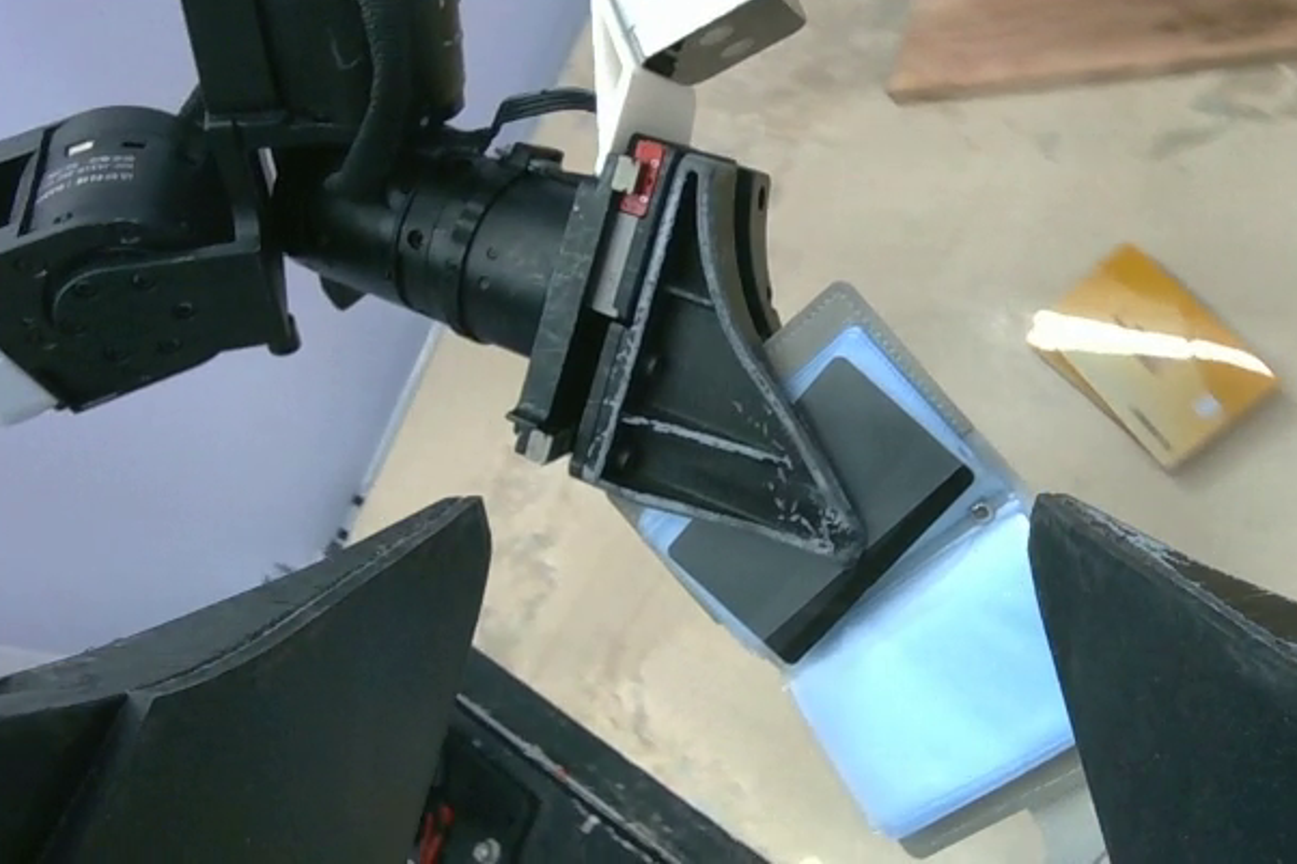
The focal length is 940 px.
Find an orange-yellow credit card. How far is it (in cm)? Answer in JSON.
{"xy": [1132, 337], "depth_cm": 39.5}
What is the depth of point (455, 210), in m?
0.274
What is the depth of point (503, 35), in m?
0.838
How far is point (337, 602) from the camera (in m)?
0.095
